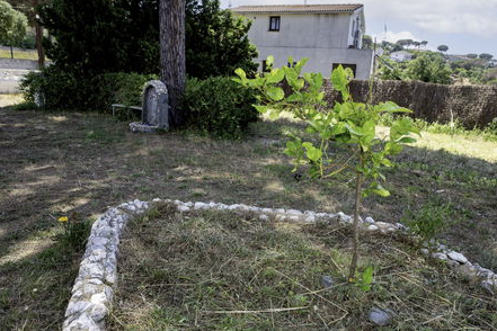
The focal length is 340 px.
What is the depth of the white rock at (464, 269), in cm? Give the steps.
Endpoints: (456, 263), (478, 278)
Physical size: about 17.6 cm
Size in pixels = sqrt((478 - 456)^2 + (278 - 263)^2) = 27 px
Depth = focal length * physical size / size in pixels = 340 * 17.6 / 27 = 221.6 cm
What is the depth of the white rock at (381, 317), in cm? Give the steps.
Endpoints: (368, 316), (392, 316)
Physical size: about 12.8 cm
Size in pixels = 392 - 368 = 24 px
Depth = focal length * physical size / size in pixels = 340 * 12.8 / 24 = 181.3 cm
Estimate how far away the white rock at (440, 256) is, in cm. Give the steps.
Endpoints: (431, 256), (450, 256)
Physical size: about 13.6 cm
Size in pixels = 450 - 431 = 19 px
Depth = focal length * physical size / size in pixels = 340 * 13.6 / 19 = 243.4 cm
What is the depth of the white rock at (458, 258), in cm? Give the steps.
Endpoints: (447, 252), (468, 261)
Physical size: about 16.1 cm
Size in pixels = sqrt((468 - 447)^2 + (261 - 252)^2) = 23 px
Depth = focal length * physical size / size in pixels = 340 * 16.1 / 23 = 238.0 cm
